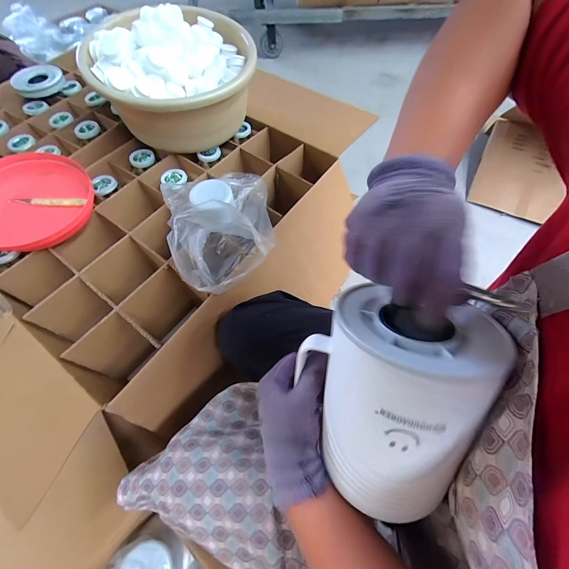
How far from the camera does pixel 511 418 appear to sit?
18.5 centimetres

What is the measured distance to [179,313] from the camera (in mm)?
668

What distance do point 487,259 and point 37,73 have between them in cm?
166.7

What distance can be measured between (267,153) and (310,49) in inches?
66.58

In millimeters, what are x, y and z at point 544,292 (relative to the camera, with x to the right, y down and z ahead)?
(188, 5, 198)

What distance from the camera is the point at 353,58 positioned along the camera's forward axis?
1.881m

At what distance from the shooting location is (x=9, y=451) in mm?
430

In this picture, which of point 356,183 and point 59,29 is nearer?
point 356,183

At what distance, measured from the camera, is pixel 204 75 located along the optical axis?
650 millimetres

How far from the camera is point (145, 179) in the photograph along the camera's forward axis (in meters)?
0.676

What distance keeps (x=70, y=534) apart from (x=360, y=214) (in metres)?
0.725

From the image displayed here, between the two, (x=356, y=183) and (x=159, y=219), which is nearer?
(x=159, y=219)

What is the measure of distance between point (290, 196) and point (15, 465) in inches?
27.30

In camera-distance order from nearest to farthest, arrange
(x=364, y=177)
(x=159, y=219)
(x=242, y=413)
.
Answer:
(x=242, y=413)
(x=159, y=219)
(x=364, y=177)

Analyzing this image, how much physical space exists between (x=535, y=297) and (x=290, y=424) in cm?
22.1

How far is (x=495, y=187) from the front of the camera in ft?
3.676

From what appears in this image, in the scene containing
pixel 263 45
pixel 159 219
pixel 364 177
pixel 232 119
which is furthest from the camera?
pixel 263 45

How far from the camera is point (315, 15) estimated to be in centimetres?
166.5

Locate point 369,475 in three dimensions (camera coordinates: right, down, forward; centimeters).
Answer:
(6.7, 14.9, 22.4)

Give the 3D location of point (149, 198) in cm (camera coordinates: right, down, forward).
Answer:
(-33.6, -21.7, 70.5)

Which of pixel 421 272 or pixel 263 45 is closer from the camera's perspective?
pixel 421 272

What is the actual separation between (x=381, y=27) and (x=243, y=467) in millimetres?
2492

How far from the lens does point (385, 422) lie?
19.7 centimetres
